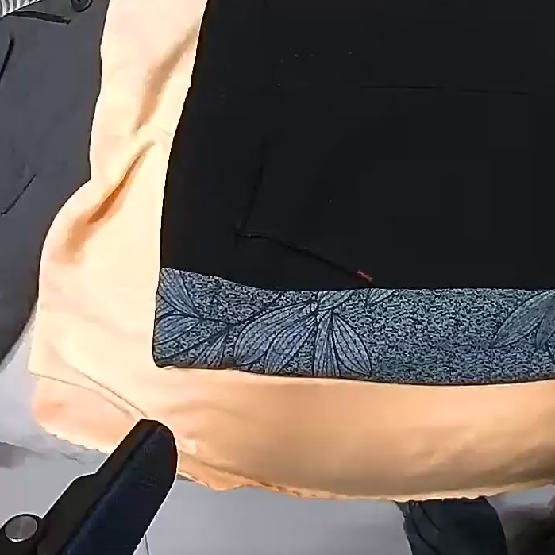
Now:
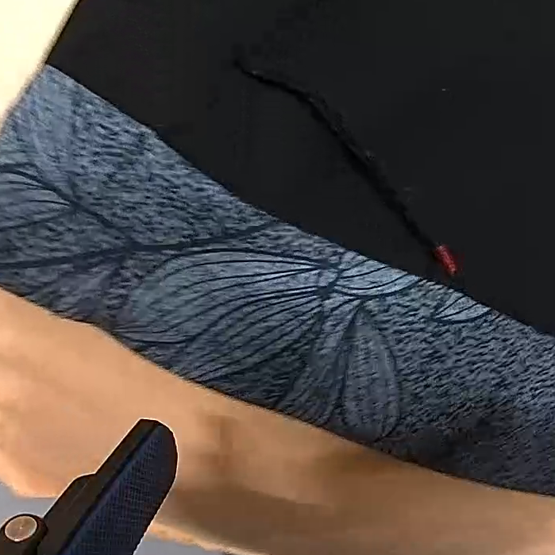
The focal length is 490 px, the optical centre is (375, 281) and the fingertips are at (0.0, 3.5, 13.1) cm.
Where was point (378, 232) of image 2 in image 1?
[328, 277]
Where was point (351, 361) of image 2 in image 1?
[334, 337]
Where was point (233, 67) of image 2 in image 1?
[239, 237]
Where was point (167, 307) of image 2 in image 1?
[251, 343]
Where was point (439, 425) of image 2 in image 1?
[390, 353]
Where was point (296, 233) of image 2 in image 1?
[293, 293]
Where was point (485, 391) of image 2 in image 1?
[407, 329]
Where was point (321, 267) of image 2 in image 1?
[310, 303]
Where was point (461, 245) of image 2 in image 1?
[370, 265]
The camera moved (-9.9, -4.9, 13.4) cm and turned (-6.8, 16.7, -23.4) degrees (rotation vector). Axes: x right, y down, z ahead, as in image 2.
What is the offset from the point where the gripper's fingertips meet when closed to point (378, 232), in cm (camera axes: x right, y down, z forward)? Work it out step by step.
In image 1: (328, 277)
Lens distortion: small
With the camera's turn undone = (328, 277) rotated by (6.8, -16.7, 23.4) degrees = (197, 167)
Shift in x = 197 - 378 = -181 px
Pixels from centre = 197 - 375 = -178 px
Depth = (focal length * move right - pixels from centre * move ahead) / shift = (490 * (-9.9) - (-178) * 13.4) / (-181) = (-4851 - (-2385.2)) / (-181) = -2465.8 / (-181) = 13.6 cm
Right of the camera = (x - centre x) * depth / focal length = (378 - 375) * 13.6 / 490 = 0.1 cm
Down from the camera = (y - centre y) * depth / focal length = (232 - 281) * 13.6 / 490 = -1.4 cm
From the fingertips = (right, down, depth) - fingertips = (0.1, -1.4, 13.6) - (0.0, 3.5, 13.1) = (0.1, -4.9, 0.5) cm
Would closing now pinch that exact spot? no
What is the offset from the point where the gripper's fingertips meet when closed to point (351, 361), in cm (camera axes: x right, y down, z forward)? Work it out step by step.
In image 1: (334, 337)
Lens distortion: small
With the camera's turn undone = (334, 337) rotated by (6.8, -16.7, 23.4) degrees = (178, 229)
Shift in x = 178 - 351 = -173 px
Pixels from centre = 178 - 375 = -197 px
Depth = (focal length * move right - pixels from centre * move ahead) / shift = (490 * (-9.9) - (-197) * 13.4) / (-173) = (-4851 - (-2639.8)) / (-173) = -2211.2 / (-173) = 12.8 cm
Right of the camera = (x - centre x) * depth / focal length = (351 - 375) * 12.8 / 490 = -0.6 cm
Down from the camera = (y - centre y) * depth / focal length = (361 - 281) * 12.8 / 490 = 2.1 cm
From the fingertips = (right, down, depth) - fingertips = (-0.6, 2.1, 12.8) - (0.0, 3.5, 13.1) = (-0.6, -1.4, -0.3) cm
Would closing now pinch that exact spot? maybe
